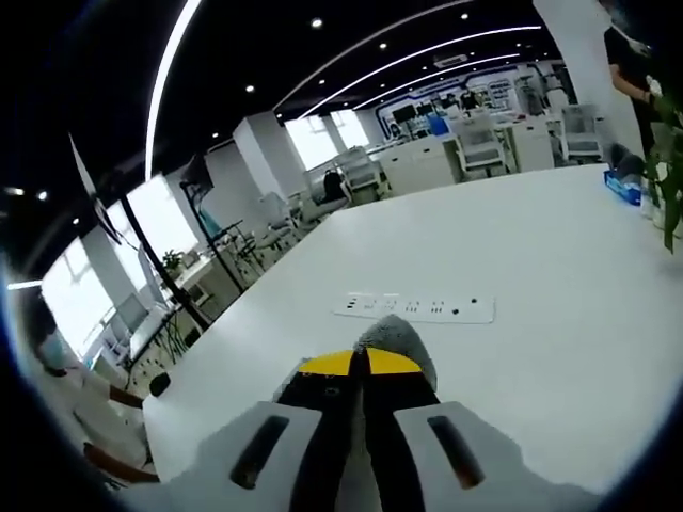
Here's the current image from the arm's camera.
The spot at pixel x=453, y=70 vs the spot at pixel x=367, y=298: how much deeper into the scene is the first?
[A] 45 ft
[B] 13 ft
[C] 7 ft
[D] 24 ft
B
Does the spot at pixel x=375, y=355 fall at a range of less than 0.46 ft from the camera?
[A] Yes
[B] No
A
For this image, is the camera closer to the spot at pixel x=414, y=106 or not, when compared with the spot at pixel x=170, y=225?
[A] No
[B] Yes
A
